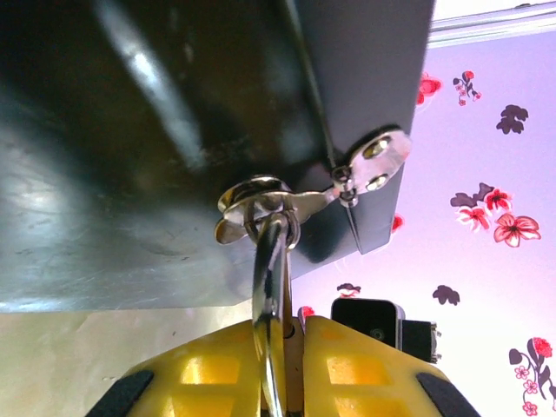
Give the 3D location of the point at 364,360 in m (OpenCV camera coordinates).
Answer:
(0.018, 0.032, 0.070)

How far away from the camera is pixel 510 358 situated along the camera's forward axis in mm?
541

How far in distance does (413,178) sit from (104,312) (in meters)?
0.58

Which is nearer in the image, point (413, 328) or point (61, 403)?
point (61, 403)

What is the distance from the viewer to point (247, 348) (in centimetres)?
7.2

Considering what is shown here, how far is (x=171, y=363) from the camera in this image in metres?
0.07

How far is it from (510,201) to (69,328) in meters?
0.66

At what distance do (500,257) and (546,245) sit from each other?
71 millimetres

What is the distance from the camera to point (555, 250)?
55.4 cm

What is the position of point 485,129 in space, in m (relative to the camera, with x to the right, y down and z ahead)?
(0.378, -0.145, 0.617)

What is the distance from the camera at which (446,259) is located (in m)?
0.59

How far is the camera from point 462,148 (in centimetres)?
62.1

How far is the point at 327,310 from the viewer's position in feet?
2.04

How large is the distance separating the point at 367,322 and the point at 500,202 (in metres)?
0.51

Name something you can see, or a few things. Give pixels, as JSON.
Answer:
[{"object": "hasp ring", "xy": [256, 204]}]

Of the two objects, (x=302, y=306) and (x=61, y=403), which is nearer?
(x=61, y=403)

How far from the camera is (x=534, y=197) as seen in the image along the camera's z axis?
0.58m
